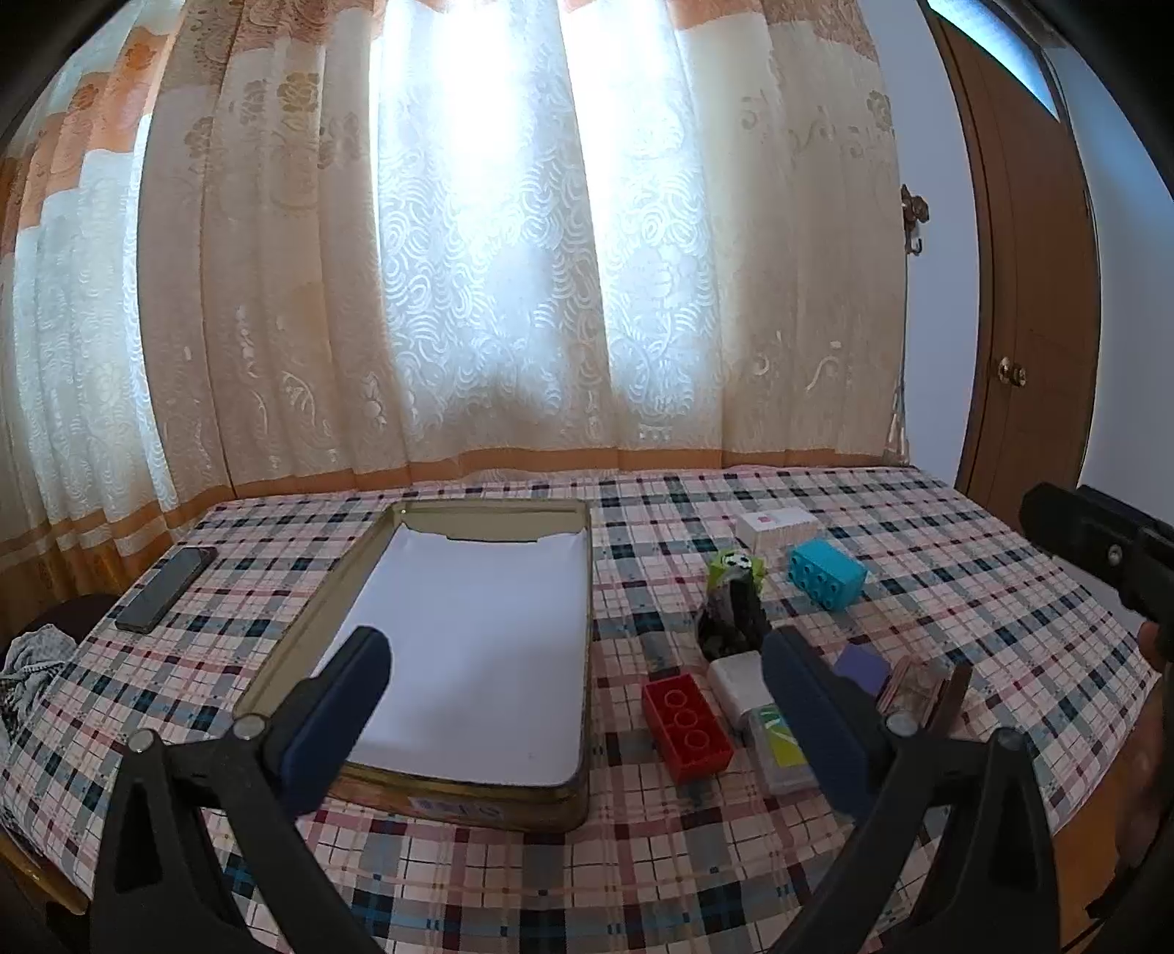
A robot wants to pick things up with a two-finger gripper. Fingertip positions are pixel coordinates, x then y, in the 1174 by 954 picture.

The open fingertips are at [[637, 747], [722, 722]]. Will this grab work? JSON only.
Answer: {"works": true}

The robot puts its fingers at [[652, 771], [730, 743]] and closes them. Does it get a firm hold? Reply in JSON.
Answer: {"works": true}

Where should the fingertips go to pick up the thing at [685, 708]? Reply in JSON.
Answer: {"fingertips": [[626, 729], [717, 708]]}

